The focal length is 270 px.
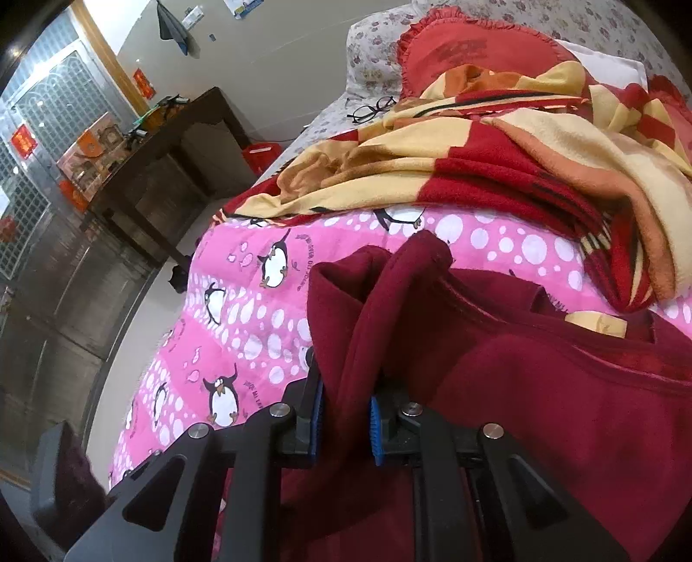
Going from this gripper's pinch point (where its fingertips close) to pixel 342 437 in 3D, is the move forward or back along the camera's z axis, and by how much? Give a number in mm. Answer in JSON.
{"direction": "back", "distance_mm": 46}

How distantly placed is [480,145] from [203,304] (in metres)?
0.350

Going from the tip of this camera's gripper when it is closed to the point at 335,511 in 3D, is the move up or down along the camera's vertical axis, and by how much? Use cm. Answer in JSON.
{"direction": "down", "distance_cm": 7.7}

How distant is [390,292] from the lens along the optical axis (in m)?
0.088

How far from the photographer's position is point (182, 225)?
6.200ft

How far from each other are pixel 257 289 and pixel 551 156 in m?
0.271

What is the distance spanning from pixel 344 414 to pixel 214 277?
0.258 meters

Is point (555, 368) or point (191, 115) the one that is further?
point (191, 115)

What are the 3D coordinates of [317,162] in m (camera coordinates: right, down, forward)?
(-0.039, -0.170, 0.324)

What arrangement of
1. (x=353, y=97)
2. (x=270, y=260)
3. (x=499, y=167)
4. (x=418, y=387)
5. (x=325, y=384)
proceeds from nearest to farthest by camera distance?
(x=325, y=384), (x=418, y=387), (x=499, y=167), (x=270, y=260), (x=353, y=97)

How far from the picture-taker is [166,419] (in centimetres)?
20.4

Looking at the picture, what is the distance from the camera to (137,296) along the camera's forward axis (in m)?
1.615

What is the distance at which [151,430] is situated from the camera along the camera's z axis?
209mm

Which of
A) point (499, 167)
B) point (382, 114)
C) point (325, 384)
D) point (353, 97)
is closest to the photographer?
point (325, 384)

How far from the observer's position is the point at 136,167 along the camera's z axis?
87.0 centimetres

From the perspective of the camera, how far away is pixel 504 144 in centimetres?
16.2

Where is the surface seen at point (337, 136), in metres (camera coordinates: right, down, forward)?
(-0.013, -0.231, 0.352)

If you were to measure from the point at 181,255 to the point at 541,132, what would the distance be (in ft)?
4.732

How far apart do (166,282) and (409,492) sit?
6.348 ft

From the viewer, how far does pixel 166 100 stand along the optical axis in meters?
0.938

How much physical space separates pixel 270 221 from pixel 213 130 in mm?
1576

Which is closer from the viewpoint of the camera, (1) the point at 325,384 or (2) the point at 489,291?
(1) the point at 325,384

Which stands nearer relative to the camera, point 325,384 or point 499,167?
point 325,384

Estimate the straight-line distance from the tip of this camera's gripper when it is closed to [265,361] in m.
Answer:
0.107

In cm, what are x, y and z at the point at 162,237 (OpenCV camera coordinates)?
(-90.3, -25.9, 105.8)

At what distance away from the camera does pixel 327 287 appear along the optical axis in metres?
0.105

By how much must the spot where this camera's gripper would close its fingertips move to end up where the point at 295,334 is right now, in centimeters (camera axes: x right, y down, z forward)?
(-4.0, -0.3, 6.9)
